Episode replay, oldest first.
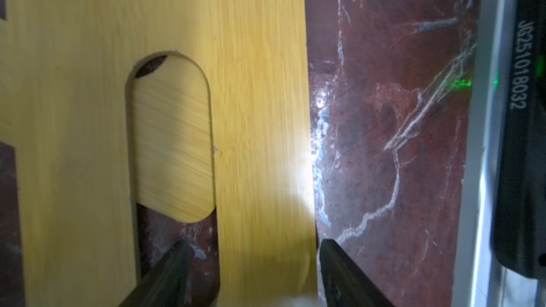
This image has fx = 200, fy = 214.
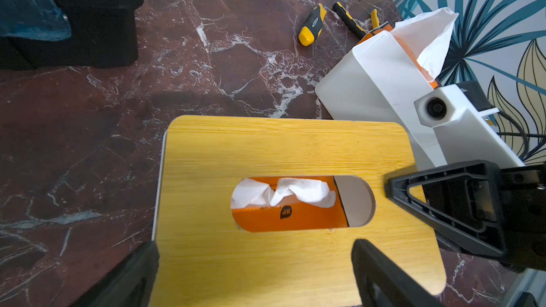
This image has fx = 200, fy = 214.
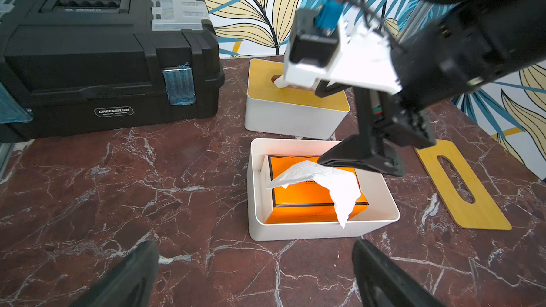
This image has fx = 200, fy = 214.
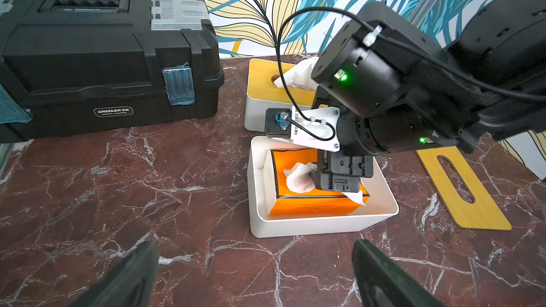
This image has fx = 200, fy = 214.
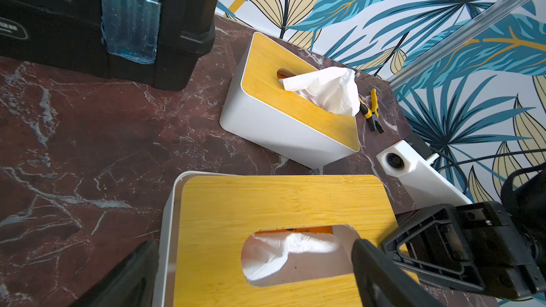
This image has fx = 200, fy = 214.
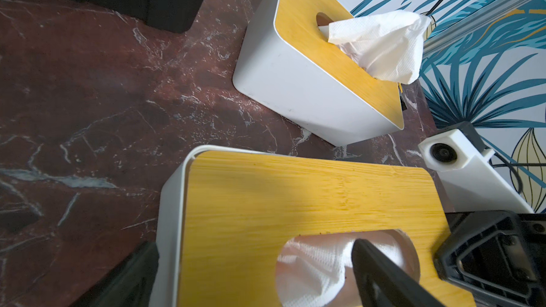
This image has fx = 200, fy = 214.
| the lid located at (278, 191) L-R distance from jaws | right 0.014m |
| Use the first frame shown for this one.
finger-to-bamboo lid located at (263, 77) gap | 0.075m |
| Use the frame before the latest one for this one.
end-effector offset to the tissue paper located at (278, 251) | right 0.021m, down 0.076m, forward 0.051m |
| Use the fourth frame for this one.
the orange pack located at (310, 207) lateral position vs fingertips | right 0.086m |
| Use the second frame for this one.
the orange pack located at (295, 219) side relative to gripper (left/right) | right |
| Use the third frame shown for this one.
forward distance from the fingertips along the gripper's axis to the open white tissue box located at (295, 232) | 0.151m |
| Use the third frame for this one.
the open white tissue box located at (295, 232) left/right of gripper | right |
